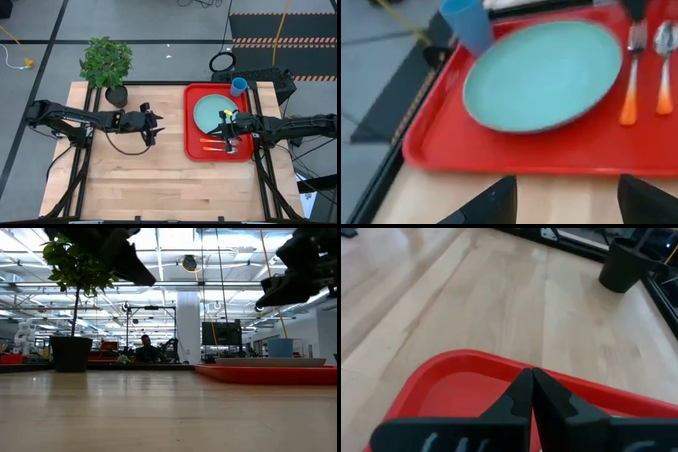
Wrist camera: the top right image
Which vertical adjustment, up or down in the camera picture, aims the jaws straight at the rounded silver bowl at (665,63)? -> Up.
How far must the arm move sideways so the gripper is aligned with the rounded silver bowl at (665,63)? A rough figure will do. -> Right 0.17 metres.
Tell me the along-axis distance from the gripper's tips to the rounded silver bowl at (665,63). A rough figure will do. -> Approximately 0.31 metres.
